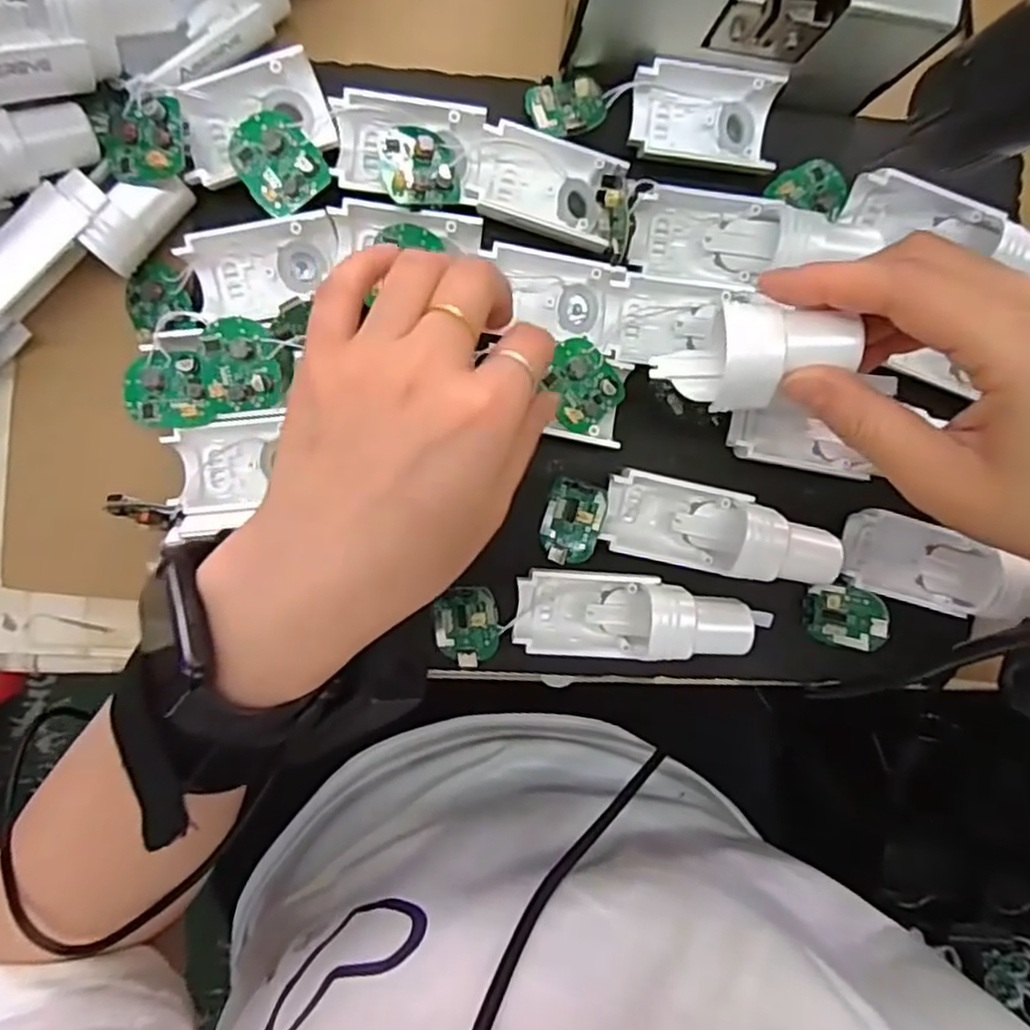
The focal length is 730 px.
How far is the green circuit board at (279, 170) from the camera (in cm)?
27.0
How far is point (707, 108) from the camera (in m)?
0.28
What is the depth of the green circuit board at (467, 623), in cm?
30.5
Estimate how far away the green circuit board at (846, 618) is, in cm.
31.2
